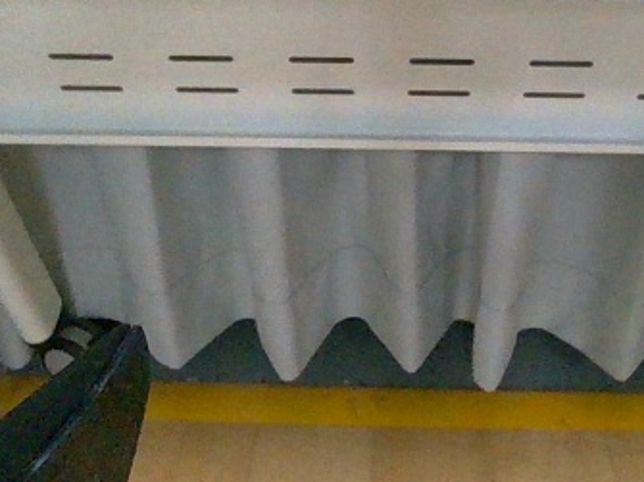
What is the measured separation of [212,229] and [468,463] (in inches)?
13.56

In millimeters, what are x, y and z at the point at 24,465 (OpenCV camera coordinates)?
(-28, 21, 77)

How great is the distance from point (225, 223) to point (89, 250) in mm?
140

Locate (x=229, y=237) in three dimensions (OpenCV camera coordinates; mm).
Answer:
(-92, -5, 786)

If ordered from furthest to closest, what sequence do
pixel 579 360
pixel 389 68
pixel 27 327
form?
pixel 579 360 → pixel 27 327 → pixel 389 68

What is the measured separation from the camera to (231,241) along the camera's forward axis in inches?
31.02

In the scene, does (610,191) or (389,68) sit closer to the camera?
(389,68)

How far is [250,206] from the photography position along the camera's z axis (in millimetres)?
703

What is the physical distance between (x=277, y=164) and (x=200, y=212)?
0.451ft

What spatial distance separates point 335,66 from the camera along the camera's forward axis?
0.534m

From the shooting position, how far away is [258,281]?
746 millimetres

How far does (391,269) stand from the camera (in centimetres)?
76.7

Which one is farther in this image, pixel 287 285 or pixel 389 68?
pixel 287 285

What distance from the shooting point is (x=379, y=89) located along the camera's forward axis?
0.551 meters

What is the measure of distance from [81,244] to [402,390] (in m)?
0.365

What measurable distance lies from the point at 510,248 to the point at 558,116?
0.600ft

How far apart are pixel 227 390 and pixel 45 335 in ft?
0.694

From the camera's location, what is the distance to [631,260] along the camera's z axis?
731 millimetres

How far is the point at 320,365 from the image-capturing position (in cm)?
87.0

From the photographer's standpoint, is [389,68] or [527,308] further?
[527,308]

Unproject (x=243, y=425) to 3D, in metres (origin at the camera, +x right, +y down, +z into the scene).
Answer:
(-0.079, 0.187, 0.812)

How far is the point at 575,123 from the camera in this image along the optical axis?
56.9cm

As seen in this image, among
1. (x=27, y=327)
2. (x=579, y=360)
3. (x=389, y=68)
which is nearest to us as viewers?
(x=389, y=68)
